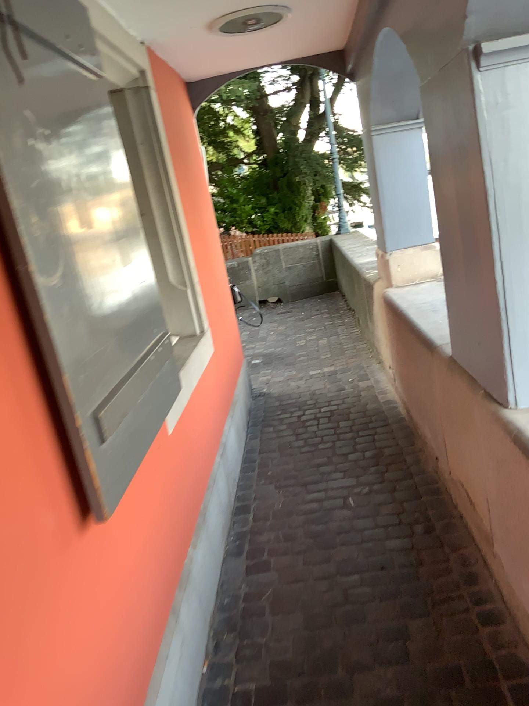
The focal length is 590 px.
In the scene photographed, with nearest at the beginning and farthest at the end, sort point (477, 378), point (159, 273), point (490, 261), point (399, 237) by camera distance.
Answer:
point (490, 261) < point (477, 378) < point (159, 273) < point (399, 237)

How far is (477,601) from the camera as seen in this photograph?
1.95m

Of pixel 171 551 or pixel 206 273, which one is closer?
pixel 171 551

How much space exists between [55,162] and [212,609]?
162cm

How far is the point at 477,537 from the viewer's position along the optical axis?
2145mm

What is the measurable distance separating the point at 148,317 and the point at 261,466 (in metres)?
1.57

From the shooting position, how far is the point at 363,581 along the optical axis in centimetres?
214

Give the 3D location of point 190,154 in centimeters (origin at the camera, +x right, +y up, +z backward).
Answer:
(-45, 118, -353)

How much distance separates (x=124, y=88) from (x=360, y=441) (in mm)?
2130

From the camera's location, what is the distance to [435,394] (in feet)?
7.79

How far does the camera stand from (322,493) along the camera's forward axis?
2795mm

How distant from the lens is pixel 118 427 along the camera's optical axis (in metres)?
1.41

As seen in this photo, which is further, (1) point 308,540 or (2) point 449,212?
(1) point 308,540

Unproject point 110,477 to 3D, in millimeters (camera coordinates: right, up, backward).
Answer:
(-349, -283, -1317)

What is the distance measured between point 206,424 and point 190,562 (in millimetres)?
825

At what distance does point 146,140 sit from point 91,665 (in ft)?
7.53

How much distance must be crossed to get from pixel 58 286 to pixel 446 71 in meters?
1.17

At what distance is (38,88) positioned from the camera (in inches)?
52.1

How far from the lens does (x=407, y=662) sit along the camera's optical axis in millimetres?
1764

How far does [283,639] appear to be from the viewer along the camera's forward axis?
6.38ft

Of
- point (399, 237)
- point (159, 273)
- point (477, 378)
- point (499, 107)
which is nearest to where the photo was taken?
point (499, 107)

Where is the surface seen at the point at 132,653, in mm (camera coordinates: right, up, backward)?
(-322, -731, -1418)

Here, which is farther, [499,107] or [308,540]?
[308,540]
